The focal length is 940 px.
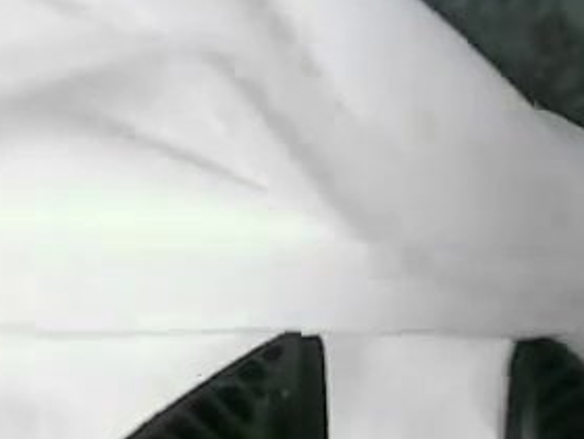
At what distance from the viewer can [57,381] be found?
163 millimetres

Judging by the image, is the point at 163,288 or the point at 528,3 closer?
the point at 528,3

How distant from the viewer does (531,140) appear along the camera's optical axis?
118 mm

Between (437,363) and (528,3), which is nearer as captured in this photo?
(528,3)

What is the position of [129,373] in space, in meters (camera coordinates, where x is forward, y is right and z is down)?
(0.159, -0.027, 0.025)

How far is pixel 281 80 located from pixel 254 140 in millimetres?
11

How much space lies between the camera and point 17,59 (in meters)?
0.123

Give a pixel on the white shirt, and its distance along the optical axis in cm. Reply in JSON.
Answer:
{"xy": [154, 161], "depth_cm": 13.1}

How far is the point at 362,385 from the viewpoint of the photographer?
154 mm

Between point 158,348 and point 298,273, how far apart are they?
3.1 cm

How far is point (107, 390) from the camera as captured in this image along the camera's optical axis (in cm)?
16.2

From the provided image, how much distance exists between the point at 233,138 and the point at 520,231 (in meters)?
0.041

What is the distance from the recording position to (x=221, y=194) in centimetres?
13.3

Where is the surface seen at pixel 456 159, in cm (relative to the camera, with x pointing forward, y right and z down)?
(12.1, 2.1, -0.8)

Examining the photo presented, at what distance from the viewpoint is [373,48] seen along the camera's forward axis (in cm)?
11.3

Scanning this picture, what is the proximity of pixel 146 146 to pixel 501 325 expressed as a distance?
0.188 feet

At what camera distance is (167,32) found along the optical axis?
115mm
